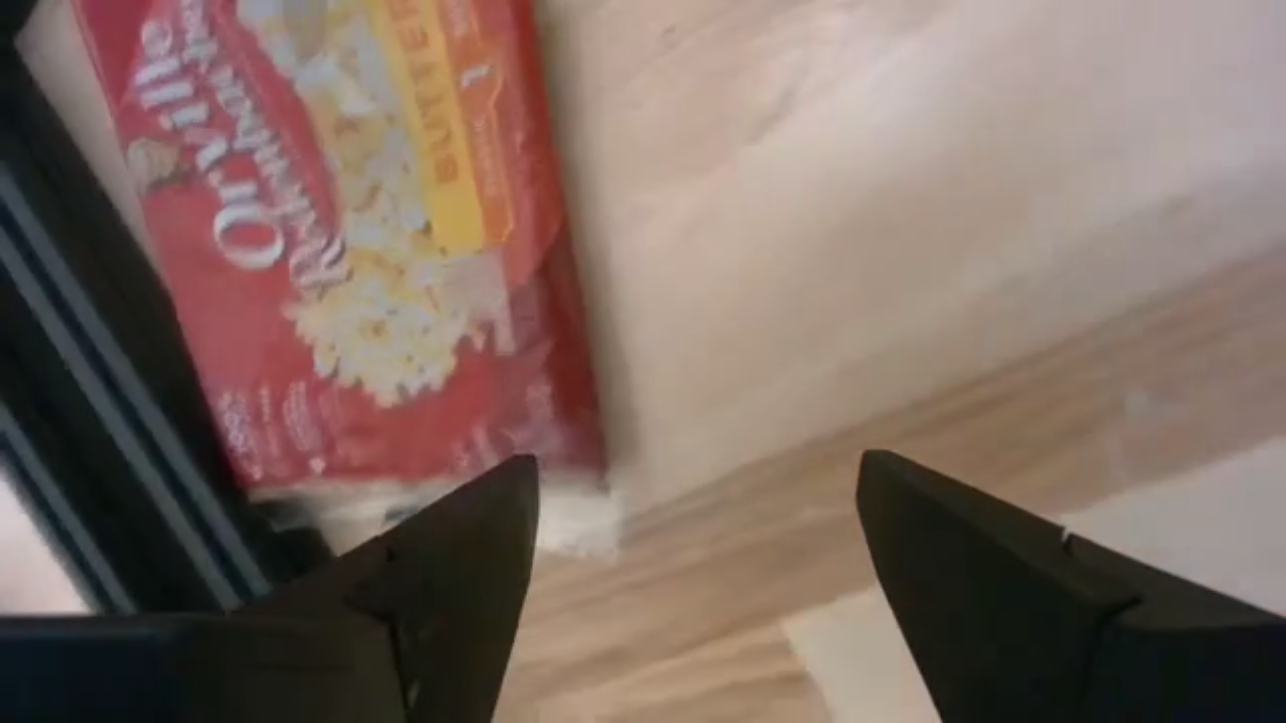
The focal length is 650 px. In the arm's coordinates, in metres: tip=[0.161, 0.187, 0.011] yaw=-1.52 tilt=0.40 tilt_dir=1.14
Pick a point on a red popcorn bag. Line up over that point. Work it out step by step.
Red popcorn bag: at (362, 239)
Spot straight below the gripper: (741, 441)
Gap right in the picture: about -0.078 m
Gap up in the picture: about 0.041 m
Picture right, in the arm's axes = (cos(yaw), sin(yaw)) = (cos(-1.52), sin(-1.52)) = (0.051, -0.999)
Picture up, in the arm's axes = (-sin(yaw), cos(yaw)) = (0.999, 0.051)
Move = gap right * picture right + gap up * picture up = -0.078 * (0.051, -0.999) + 0.041 * (0.999, 0.051) = (0.037, 0.080) m
Goal = tip + move = (0.161, 0.187) + (0.037, 0.080) = (0.198, 0.267) m
Length of the move = sqrt(0.037^2 + 0.080^2) = 0.088 m
Lined up to begin with (within 0.02 m)? 0.088 >= 0.02, so no
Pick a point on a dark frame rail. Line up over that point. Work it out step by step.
Dark frame rail: at (91, 434)
Spot straight below the gripper: (741, 441)
Gap right in the picture: about -0.172 m
Gap up in the picture: about -0.008 m
Picture right, in the arm's axes = (cos(yaw), sin(yaw)) = (cos(-1.52), sin(-1.52)) = (0.051, -0.999)
Picture up, in the arm's axes = (-sin(yaw), cos(yaw)) = (0.999, 0.051)
Move = gap right * picture right + gap up * picture up = -0.172 * (0.051, -0.999) + (-0.008) * (0.999, 0.051) = (-0.017, 0.171) m
Goal = tip + move = (0.161, 0.187) + (-0.017, 0.171) = (0.144, 0.358) m
Length of the move = sqrt((-0.017)^2 + 0.171^2) = 0.172 m
Lined up to begin with (within 0.02 m)? 0.172 >= 0.02, so no
